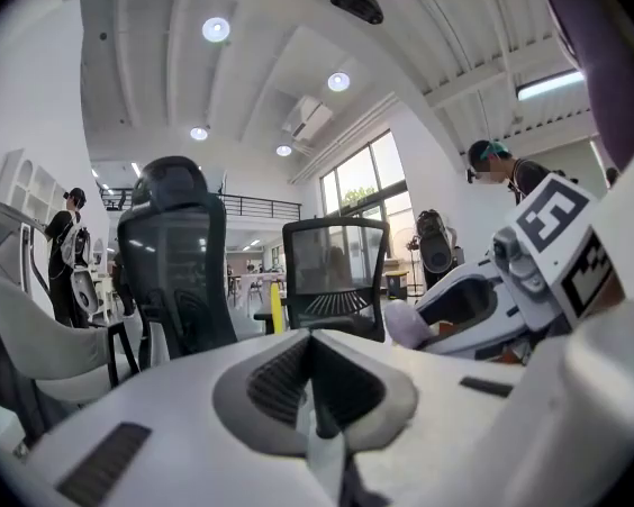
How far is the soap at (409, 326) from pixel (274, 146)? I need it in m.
6.87
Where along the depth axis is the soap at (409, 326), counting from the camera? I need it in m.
0.13
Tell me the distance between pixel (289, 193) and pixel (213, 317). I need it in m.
6.45
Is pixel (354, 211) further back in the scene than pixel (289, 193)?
no
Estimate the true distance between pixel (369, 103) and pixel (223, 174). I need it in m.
4.89
